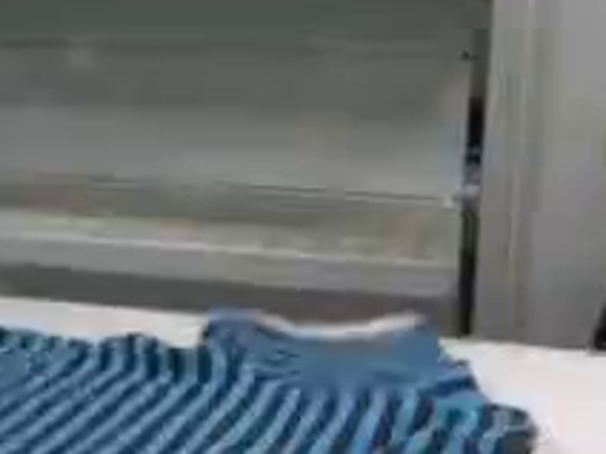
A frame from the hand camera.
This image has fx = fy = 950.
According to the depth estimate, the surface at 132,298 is 60.4 in from the camera.
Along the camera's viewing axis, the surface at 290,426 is 18.0 in out.
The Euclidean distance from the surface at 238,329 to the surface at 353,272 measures 19.0 in.
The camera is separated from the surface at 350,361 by 21.8 in.
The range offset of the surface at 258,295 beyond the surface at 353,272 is 16.1 in.
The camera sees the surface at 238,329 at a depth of 23.3 in.
